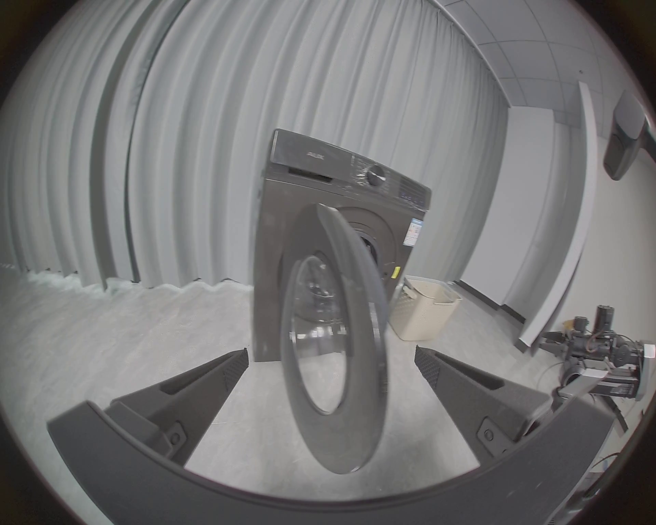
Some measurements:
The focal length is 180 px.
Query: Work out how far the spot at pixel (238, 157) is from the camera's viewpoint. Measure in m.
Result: 0.789 m
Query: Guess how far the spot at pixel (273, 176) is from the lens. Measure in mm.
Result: 403 mm
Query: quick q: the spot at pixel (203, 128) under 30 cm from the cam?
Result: No
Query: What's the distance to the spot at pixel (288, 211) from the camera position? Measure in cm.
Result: 45.8 cm
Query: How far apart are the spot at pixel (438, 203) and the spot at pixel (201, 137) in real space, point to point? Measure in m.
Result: 1.857 m
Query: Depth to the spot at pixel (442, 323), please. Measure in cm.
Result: 102.5 cm
